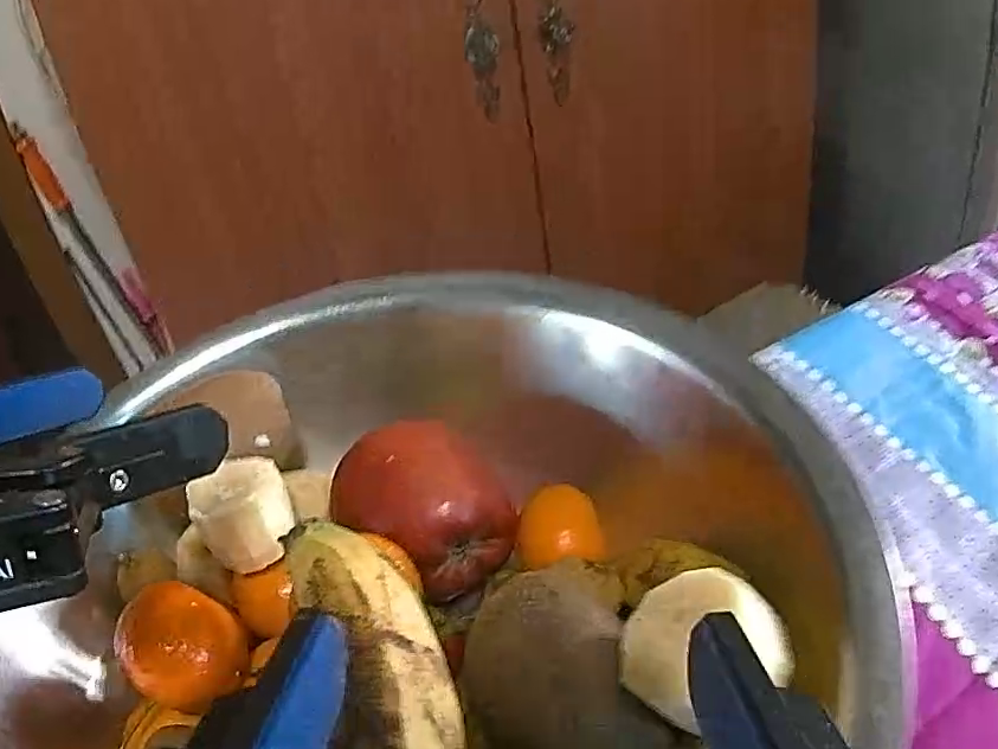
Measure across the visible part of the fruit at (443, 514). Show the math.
Actual size ≈ 6.3 cm
Opposite edges: (356, 442), (501, 562)
Size in pixels = √((501 - 356)² + (562 - 442)²) = 188 px
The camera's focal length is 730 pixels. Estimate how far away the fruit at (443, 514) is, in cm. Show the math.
Depth = focal length × actual size / size in pixels = 730 × 6.3 / 188 = 24.5 cm
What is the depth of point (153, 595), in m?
0.198
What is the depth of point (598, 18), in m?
0.629
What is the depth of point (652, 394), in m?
0.233
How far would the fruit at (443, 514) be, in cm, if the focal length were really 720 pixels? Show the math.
Depth = focal length × actual size / size in pixels = 720 × 6.3 / 188 = 24.1 cm
